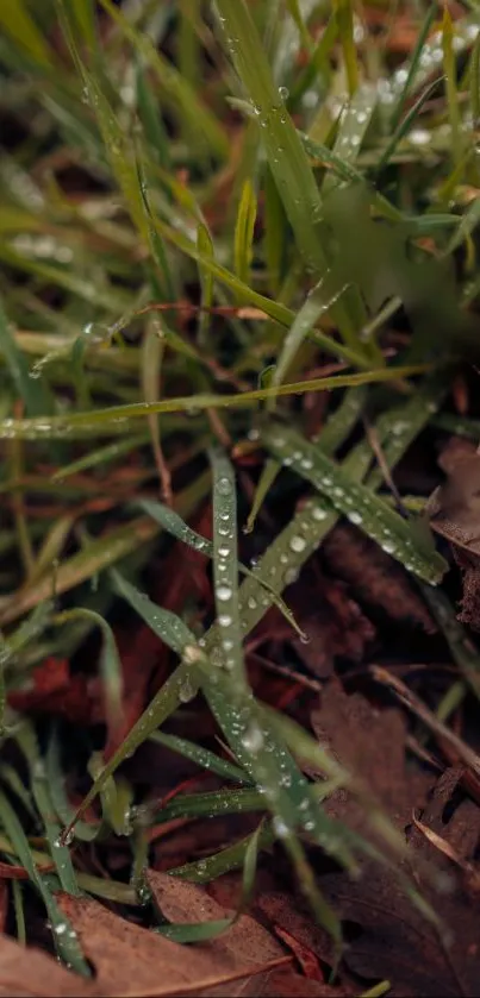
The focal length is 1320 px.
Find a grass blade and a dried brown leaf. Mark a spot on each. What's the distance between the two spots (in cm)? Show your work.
Grass blade: at (355, 504), depth ≈ 33.2 cm
Dried brown leaf: at (375, 577), depth ≈ 33.2 cm
Difference in the image plane ≈ 1.9 cm
Depth difference = 33.2 - 33.2 = 0.0 cm
Straight-line distance = sqrt(difference in the image plane^2 + depth difference^2) = sqrt(1.9^2 + 0.0^2) = 1.9 cm
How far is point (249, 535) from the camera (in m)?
0.343
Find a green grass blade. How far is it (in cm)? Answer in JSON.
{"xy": [228, 567], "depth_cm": 31.6}
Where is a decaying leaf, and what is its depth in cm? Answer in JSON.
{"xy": [368, 754], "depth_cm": 31.5}
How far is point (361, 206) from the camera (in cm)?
32.6
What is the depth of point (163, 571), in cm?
35.2
